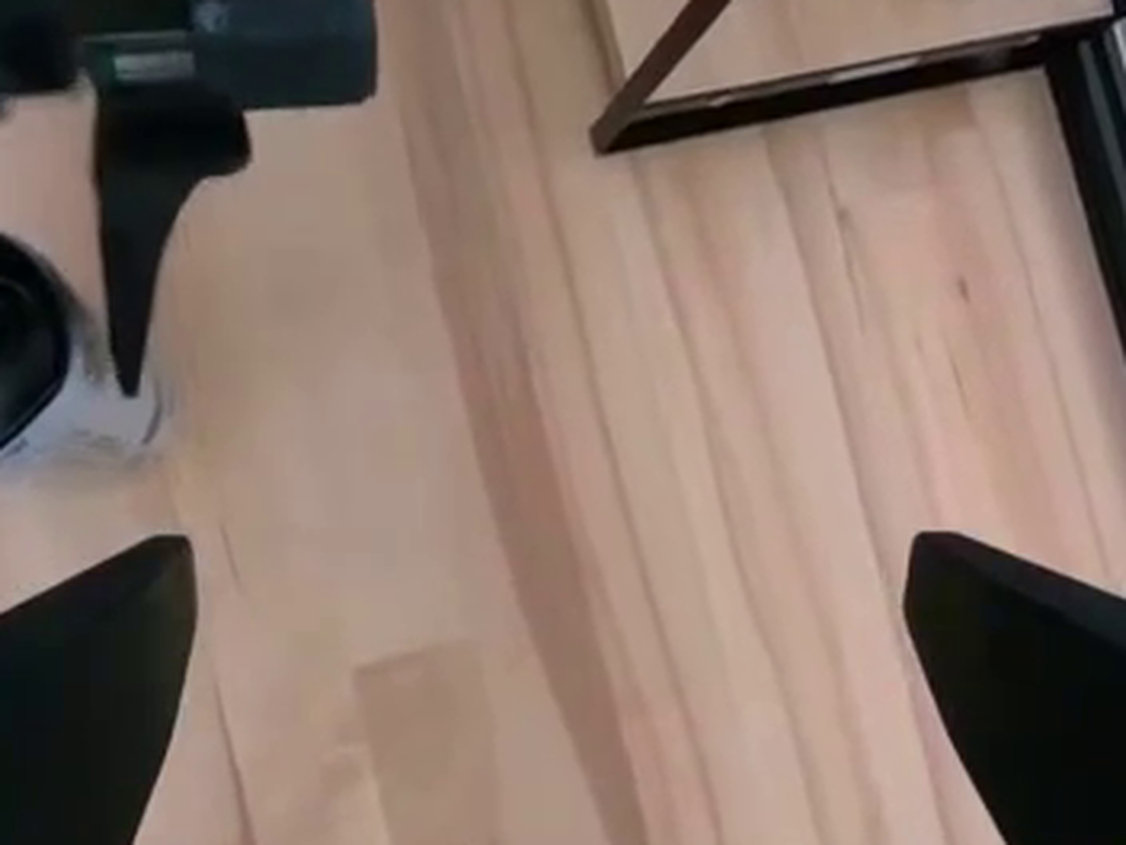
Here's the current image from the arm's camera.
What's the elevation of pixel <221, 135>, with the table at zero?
193 millimetres

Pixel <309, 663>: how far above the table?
0 millimetres

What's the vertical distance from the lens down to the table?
386 millimetres

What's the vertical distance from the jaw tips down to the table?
279 millimetres

